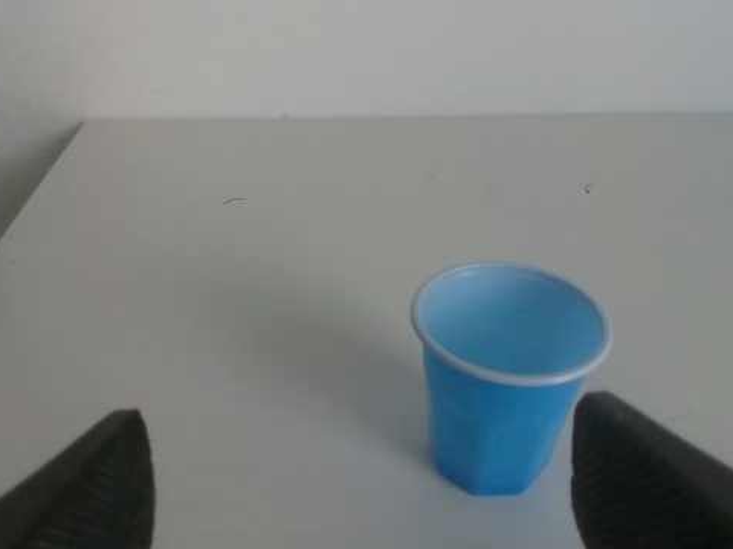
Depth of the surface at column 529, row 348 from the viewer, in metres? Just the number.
0.304
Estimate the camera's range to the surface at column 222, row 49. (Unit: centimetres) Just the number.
59.6
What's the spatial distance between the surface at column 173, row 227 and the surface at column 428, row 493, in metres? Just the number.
0.274
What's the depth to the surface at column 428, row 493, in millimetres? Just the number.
294
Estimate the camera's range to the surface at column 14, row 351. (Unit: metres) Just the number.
0.367
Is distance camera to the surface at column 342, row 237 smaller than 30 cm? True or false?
false
